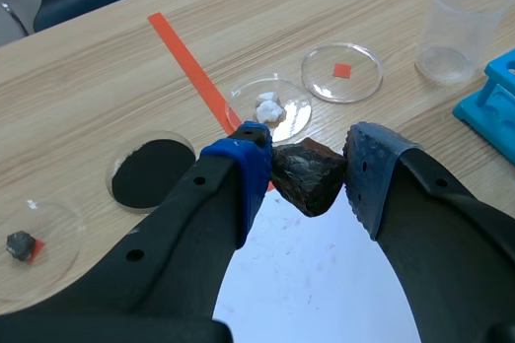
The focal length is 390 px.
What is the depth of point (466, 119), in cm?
38.7
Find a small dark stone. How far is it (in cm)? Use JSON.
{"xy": [20, 245], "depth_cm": 32.3}
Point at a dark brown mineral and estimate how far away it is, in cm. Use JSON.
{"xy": [307, 177], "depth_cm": 13.4}
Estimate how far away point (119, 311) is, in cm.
6.3
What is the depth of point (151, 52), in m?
0.482
